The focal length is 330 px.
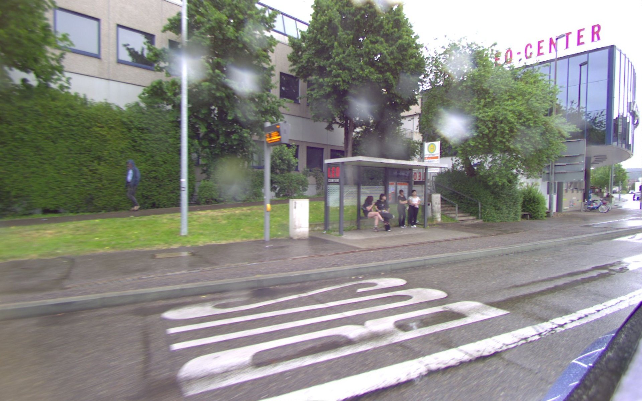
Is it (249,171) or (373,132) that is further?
(373,132)

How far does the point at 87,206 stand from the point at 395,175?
1184 cm

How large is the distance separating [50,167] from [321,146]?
55.5 feet

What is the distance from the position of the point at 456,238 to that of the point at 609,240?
562 centimetres

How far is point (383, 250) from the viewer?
822cm

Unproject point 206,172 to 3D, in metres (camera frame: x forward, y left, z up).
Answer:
(15.23, 5.08, 1.08)

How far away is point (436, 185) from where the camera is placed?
63.3ft

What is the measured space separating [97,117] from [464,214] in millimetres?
16704

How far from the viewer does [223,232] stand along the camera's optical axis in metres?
10.0

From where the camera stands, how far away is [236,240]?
9.28 m

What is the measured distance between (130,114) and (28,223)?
5.54 m

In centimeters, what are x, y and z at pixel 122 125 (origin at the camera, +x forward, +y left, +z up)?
(1261, 737, 261)

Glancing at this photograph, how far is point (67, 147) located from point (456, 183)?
18198 mm

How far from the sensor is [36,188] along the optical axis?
1089 cm

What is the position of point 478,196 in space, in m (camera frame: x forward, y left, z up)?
(17.34, -8.46, 0.00)

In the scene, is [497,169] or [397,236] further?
[497,169]

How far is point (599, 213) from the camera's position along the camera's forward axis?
25.3 metres

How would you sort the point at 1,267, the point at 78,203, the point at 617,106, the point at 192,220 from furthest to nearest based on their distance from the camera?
the point at 617,106 → the point at 78,203 → the point at 192,220 → the point at 1,267

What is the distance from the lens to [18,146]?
35.0 ft

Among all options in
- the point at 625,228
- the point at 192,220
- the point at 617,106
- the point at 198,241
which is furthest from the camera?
the point at 617,106

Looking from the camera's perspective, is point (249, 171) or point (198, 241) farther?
point (249, 171)

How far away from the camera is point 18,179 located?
10.6 metres

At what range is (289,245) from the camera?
8.54m
